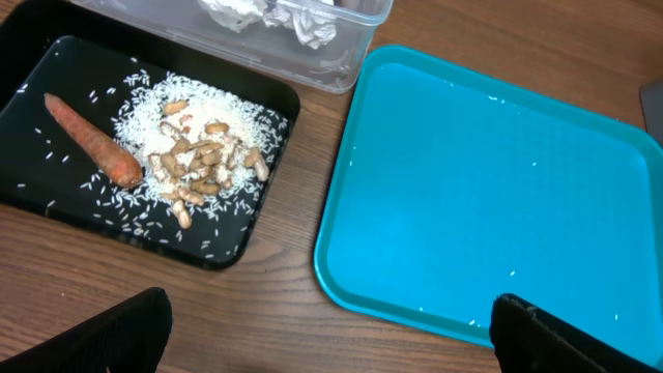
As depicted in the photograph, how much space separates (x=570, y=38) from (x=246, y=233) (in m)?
0.523

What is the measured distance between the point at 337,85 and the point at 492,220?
0.225m

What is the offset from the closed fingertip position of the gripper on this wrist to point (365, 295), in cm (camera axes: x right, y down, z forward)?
(3.2, 6.9, 22.4)

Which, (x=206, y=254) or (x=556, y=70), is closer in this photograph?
(x=206, y=254)

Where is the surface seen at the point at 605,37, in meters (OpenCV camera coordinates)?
(0.405, -0.222, 0.495)

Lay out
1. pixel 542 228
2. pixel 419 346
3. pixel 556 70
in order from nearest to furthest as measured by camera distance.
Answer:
pixel 419 346 → pixel 542 228 → pixel 556 70

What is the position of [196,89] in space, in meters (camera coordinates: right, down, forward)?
(-0.140, -0.101, 0.345)

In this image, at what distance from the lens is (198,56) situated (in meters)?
0.322

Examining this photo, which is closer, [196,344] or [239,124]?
[196,344]

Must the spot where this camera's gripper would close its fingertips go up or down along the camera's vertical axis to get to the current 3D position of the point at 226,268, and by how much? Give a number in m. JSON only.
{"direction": "down", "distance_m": 0.040}

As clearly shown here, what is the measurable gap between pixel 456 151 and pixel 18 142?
434 mm

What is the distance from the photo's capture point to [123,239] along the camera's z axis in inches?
11.39

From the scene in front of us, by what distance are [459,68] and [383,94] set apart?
103 mm

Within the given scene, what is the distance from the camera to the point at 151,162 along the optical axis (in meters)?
0.310

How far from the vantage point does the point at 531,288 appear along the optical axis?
35.3cm

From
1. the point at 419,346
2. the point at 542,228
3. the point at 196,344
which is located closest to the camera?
the point at 196,344

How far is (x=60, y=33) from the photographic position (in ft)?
1.094

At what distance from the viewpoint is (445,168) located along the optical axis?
1.234 ft

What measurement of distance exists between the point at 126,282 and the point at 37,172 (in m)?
0.129

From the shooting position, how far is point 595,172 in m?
0.414

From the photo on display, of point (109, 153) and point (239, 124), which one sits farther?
point (239, 124)

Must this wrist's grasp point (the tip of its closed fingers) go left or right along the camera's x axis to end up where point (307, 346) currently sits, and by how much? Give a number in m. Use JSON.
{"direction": "left", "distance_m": 0.022}

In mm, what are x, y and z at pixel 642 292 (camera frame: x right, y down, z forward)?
(350, 119, 376)

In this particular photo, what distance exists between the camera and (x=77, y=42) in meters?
0.337

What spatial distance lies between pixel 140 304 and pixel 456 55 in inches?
17.76

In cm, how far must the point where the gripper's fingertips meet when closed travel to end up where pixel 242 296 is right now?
22.9

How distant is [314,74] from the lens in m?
0.370
